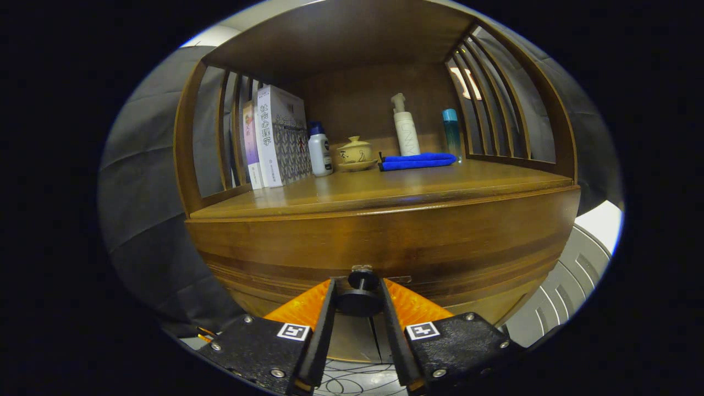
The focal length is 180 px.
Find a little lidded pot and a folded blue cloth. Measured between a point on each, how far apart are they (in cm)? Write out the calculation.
Little lidded pot: pixel (356, 152), depth ≈ 35.5 cm
Folded blue cloth: pixel (418, 160), depth ≈ 30.1 cm
Difference across the image ≈ 11.6 cm
Depth difference = 35.5 − 30.1 = 5.4 cm
Total distance = √(difference across the image² + depth difference²) = √(11.6² + 5.4²) = 12.8 cm
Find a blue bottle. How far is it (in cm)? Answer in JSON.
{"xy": [452, 129], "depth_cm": 33.5}
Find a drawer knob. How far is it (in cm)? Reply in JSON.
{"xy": [358, 296], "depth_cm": 11.3}
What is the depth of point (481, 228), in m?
0.127
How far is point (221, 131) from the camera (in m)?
0.250
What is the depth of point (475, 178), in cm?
16.4
